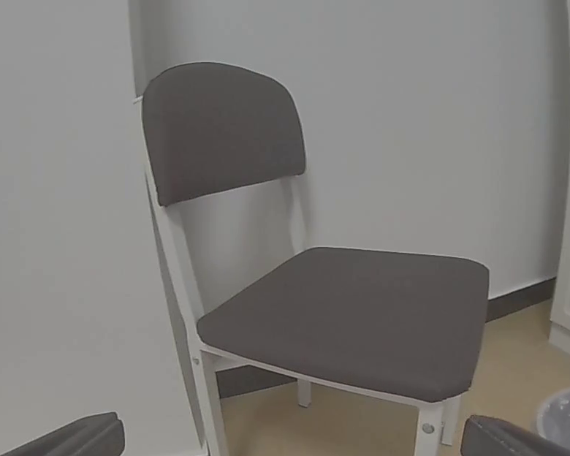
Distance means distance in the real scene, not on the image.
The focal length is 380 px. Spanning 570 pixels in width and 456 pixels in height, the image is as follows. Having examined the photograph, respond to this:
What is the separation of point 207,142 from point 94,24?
0.244 meters

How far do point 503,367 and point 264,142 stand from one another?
928 millimetres

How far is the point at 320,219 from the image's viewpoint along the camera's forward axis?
958mm

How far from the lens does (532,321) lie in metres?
1.191

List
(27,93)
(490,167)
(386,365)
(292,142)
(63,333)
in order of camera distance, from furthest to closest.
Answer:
(490,167)
(292,142)
(63,333)
(27,93)
(386,365)

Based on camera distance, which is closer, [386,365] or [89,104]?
[386,365]

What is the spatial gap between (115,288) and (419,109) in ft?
2.793

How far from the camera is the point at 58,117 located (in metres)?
0.492

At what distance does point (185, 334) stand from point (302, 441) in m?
0.416

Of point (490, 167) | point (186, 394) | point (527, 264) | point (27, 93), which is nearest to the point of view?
point (27, 93)

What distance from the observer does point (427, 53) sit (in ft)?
3.054

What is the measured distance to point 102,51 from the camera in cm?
48.8

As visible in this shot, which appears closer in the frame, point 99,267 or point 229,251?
point 99,267

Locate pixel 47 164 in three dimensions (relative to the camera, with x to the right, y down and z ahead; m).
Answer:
(-0.349, -0.094, 0.503)

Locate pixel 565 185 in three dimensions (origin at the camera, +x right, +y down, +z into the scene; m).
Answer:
(1.037, -0.163, 1.201)

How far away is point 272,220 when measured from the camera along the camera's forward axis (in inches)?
35.53

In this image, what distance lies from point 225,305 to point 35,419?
441mm

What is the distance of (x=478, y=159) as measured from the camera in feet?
3.468

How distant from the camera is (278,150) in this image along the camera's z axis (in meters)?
0.704

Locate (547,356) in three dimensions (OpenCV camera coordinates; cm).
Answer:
(80.7, 39.1, 98.5)

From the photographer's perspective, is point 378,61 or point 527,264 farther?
point 527,264

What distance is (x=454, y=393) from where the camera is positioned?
355mm

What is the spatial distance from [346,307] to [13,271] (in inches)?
20.44
